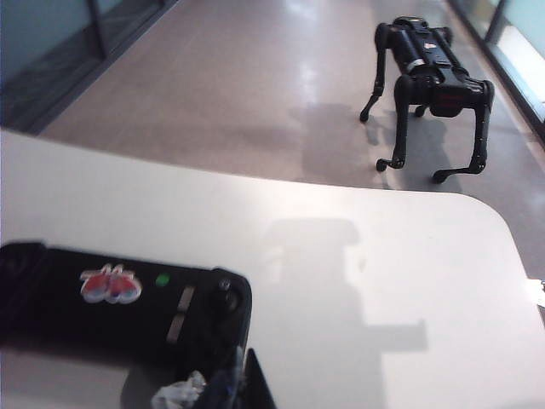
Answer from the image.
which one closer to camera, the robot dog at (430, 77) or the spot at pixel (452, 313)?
the spot at pixel (452, 313)
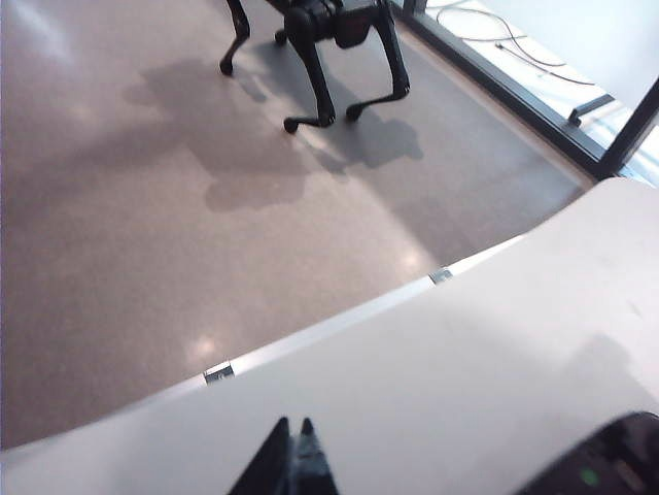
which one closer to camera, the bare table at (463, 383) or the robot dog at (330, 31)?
the bare table
